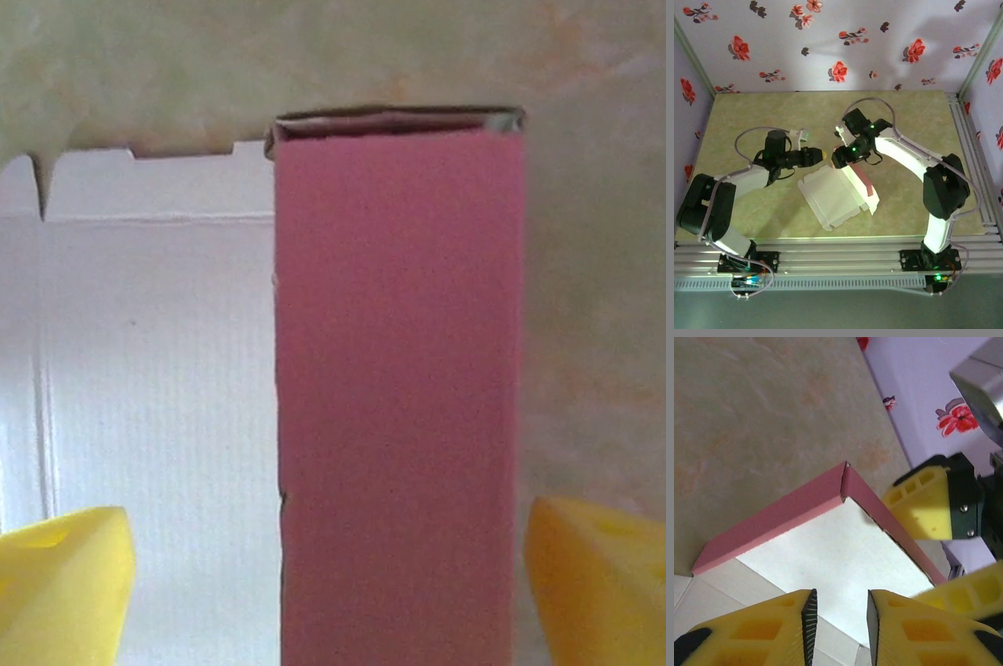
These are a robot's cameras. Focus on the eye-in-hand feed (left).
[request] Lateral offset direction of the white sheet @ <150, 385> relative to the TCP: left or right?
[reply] left
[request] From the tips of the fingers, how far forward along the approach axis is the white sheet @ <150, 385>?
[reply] about 12.4 centimeters
